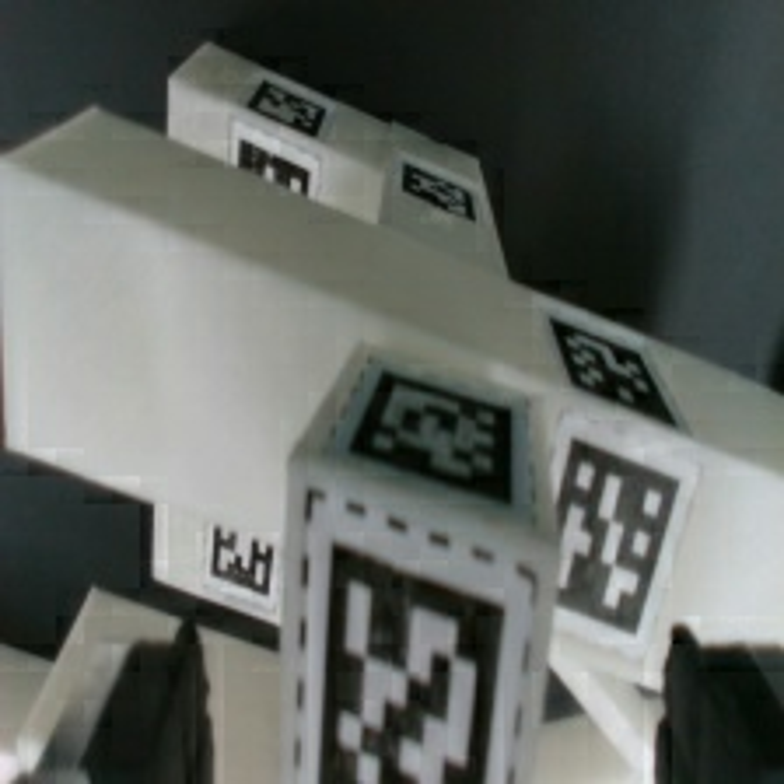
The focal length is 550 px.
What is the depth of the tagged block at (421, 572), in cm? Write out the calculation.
Physical span ≈ 3.1 cm
Edges: (289, 569), (551, 575)
Span in pixels = √((551 − 289)² + (575 − 569)²) = 262 px
Distance from the camera = focal length × physical span ÷ span in pixels = 550 × 3.1 ÷ 262 = 6.5 cm
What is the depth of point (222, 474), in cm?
10.0
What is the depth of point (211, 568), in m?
0.19
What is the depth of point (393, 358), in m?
0.09
